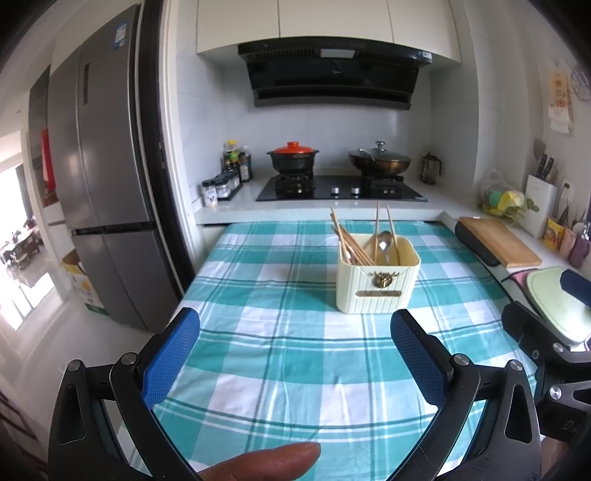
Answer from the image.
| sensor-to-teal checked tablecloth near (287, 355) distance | 37.9 cm. |
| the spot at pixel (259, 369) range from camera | 35.2 cm. |
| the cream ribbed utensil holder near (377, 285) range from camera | 40.9 cm. |
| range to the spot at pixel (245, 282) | 57.3 cm. |
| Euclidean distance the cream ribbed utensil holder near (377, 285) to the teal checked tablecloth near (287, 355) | 21.1 cm. |
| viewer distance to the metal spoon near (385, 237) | 48.9 cm. |
